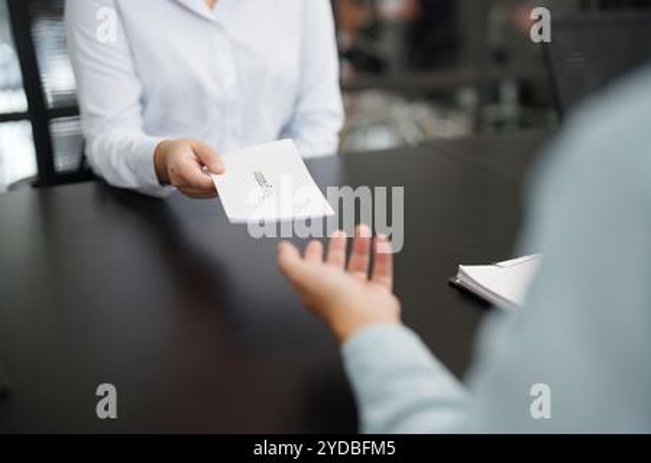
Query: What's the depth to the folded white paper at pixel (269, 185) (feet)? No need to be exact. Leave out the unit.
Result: 4
